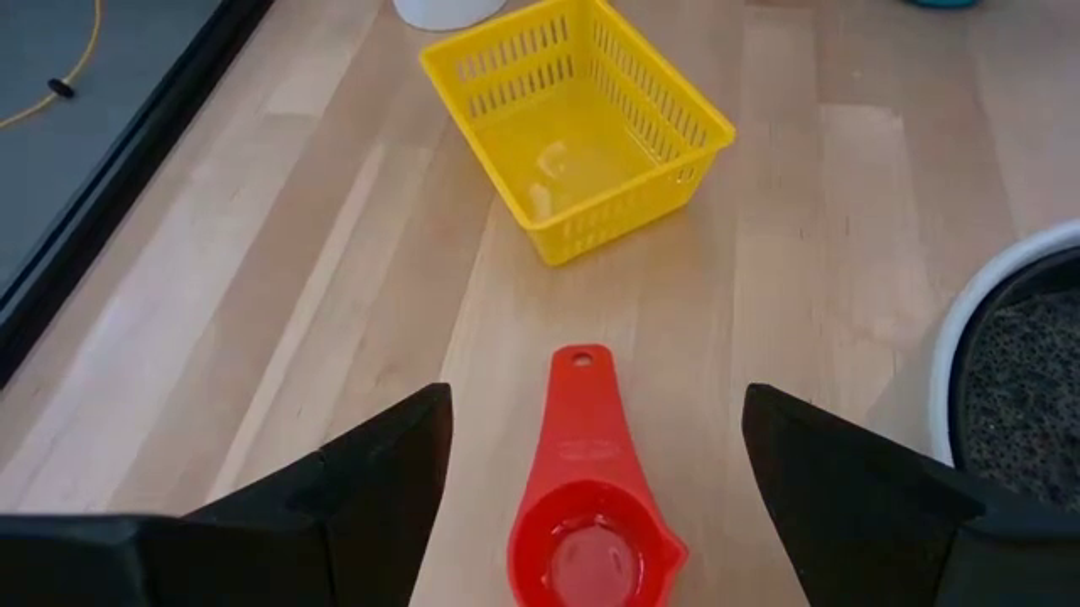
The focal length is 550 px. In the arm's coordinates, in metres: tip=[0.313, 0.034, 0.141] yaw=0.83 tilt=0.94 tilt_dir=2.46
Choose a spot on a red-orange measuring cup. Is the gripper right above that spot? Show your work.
Red-orange measuring cup: at (581, 504)
Spot straight below the gripper: (596, 543)
Error right in the picture ≈ -0.005 m
Error up in the picture ≈ 0.013 m
Picture right, in the arm's axes = (cos(yaw), sin(yaw)) = (cos(0.83), sin(0.83)) = (0.675, 0.738)
Picture up, in the arm's axes = (-sin(yaw), cos(yaw)) = (-0.738, 0.675)
Move = error right * picture right + error up * picture up = -0.005 * (0.675, 0.738) + 0.013 * (-0.738, 0.675) = (-0.013, 0.005) m
Target = tip + move = (0.313, 0.034) + (-0.013, 0.005) = (0.300, 0.039) m
Distance to move = sqrt((-0.013)^2 + 0.005^2) = 0.014 m
Lined up (within 0.02 m)? 0.014 < 0.02, so yes
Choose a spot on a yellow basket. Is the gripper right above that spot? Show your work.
Yellow basket: at (574, 125)
Spot straight below the gripper: (596, 543)
Error right in the picture ≈ -0.002 m
Error up in the picture ≈ 0.248 m
Picture right, in the arm's axes = (cos(yaw), sin(yaw)) = (cos(0.83), sin(0.83)) = (0.675, 0.738)
Picture up, in the arm's axes = (-sin(yaw), cos(yaw)) = (-0.738, 0.675)
Move = error right * picture right + error up * picture up = -0.002 * (0.675, 0.738) + 0.248 * (-0.738, 0.675) = (-0.184, 0.166) m
Target = tip + move = (0.313, 0.034) + (-0.184, 0.166) = (0.129, 0.200) m
Distance to move = sqrt((-0.184)^2 + 0.166^2) = 0.248 m
Lined up (within 0.02 m)? 0.248 >= 0.02, so no
